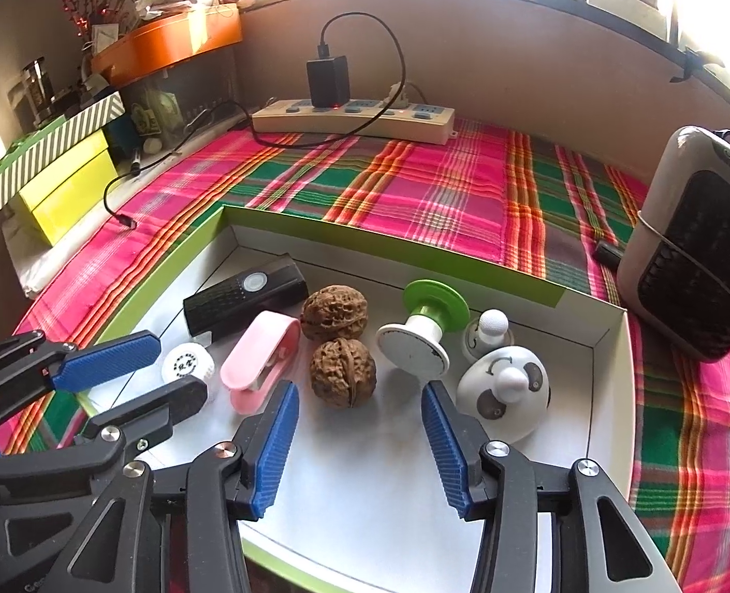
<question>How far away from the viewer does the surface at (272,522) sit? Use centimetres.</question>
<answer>10.0 centimetres</answer>
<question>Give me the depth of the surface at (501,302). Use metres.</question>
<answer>0.149 metres</answer>
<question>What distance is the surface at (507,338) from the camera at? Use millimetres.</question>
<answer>132 millimetres</answer>
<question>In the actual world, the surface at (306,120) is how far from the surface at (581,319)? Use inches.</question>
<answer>13.7 inches</answer>
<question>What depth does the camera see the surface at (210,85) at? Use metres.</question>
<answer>0.391 metres</answer>
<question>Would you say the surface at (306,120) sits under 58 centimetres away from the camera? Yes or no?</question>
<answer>yes</answer>
